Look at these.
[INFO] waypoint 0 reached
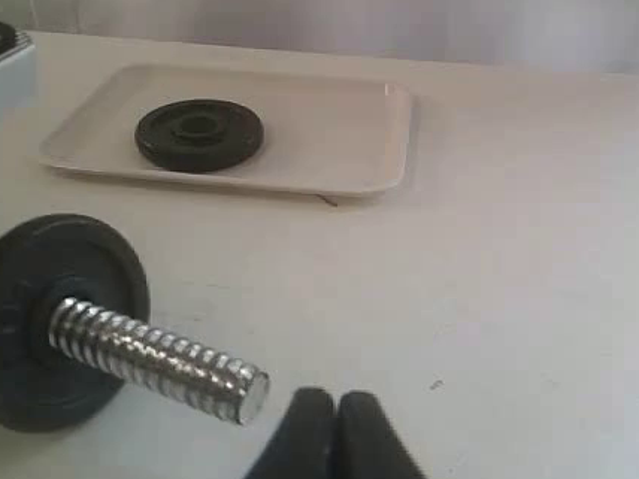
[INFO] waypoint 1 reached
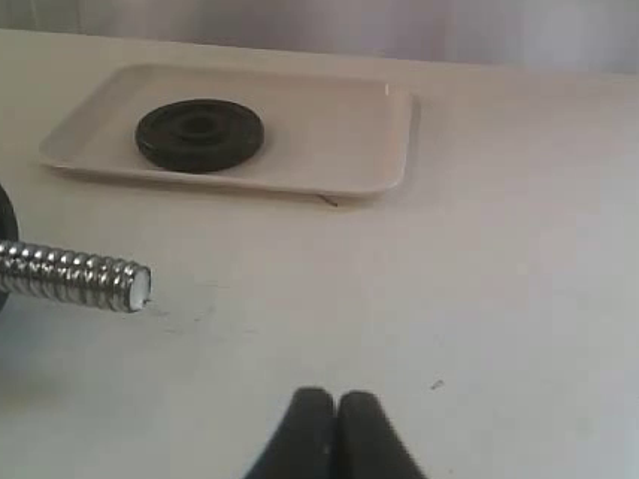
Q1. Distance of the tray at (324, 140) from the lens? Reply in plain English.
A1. Close to 21.8 inches.

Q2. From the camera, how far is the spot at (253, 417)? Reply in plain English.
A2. Roughly 12.9 inches.

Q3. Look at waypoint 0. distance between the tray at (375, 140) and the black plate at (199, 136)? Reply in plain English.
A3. Looks like 5.1 inches.

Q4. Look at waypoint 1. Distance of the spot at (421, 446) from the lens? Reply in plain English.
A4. About 12.3 inches.

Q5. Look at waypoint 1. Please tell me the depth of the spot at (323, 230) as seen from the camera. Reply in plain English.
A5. The camera is 17.8 inches from the spot at (323, 230).

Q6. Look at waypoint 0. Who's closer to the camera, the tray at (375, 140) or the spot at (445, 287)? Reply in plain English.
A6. The spot at (445, 287) is closest.

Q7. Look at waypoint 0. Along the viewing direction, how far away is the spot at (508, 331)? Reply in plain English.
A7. 14.6 inches, roughly.

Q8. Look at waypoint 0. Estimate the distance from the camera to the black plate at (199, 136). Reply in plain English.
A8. Roughly 20.8 inches from the viewpoint.

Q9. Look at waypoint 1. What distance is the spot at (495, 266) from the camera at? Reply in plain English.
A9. It's roughly 16.5 inches from the lens.

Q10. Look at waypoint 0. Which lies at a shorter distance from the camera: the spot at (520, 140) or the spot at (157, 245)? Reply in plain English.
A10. The spot at (157, 245) is closest.

